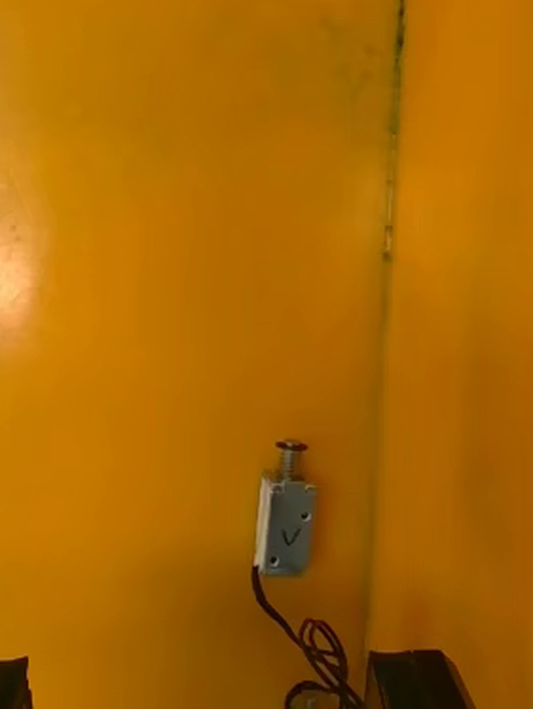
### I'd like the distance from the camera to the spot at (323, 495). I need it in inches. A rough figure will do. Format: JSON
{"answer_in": 7}

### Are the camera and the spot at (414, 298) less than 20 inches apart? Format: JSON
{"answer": true}

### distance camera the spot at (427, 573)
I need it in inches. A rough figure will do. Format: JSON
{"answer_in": 6}

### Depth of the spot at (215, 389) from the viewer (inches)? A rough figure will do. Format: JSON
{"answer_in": 7}

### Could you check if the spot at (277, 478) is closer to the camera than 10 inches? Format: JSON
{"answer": true}

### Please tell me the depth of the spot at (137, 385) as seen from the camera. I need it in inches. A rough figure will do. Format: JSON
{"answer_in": 7}

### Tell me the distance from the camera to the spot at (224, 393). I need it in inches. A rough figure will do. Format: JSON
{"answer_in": 7}

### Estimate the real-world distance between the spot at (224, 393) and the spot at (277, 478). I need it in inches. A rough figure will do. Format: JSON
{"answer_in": 1}

